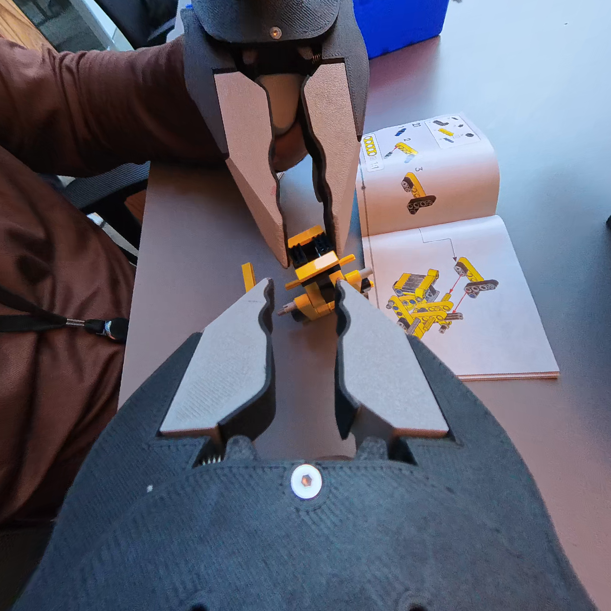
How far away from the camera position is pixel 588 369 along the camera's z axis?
147 mm

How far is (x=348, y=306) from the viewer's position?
0.361ft

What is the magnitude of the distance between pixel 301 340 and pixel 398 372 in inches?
4.91

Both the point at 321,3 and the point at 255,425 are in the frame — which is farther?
the point at 321,3

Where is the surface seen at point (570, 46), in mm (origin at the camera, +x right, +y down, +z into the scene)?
(253, -247, 245)

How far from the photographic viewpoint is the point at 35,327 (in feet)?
0.829

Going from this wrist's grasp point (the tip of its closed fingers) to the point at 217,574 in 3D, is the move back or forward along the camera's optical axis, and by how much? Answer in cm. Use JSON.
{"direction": "back", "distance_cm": 11.4}

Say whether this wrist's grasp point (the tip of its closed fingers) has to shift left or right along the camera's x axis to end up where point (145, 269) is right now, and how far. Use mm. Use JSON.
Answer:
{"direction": "left", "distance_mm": 171}

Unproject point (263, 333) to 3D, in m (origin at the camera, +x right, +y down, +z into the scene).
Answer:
(-0.015, 0.010, 0.094)

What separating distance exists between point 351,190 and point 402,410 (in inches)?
4.76

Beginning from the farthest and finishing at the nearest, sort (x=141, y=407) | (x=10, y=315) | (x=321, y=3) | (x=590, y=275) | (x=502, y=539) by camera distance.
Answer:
(x=10, y=315), (x=590, y=275), (x=321, y=3), (x=141, y=407), (x=502, y=539)

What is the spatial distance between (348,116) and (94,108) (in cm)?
32.3

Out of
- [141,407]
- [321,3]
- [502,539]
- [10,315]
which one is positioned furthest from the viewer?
[10,315]

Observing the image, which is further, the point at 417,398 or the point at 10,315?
the point at 10,315

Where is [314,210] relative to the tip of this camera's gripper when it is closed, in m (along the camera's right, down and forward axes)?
(0.009, -0.078, 0.095)

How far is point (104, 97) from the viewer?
0.278 meters

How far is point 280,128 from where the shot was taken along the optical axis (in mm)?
171

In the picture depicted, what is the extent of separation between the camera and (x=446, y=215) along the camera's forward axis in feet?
0.664

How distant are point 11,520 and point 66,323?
0.192 metres

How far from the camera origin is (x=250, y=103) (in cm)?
13.3

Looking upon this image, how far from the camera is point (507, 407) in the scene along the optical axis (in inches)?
5.89

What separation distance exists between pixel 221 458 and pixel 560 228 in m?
0.251

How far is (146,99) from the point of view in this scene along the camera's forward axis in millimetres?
266

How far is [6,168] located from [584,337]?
515 mm

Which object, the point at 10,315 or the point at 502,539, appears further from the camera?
the point at 10,315

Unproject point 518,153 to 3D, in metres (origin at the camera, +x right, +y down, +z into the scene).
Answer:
(0.178, -0.127, 0.214)

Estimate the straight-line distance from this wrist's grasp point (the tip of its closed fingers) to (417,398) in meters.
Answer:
0.096
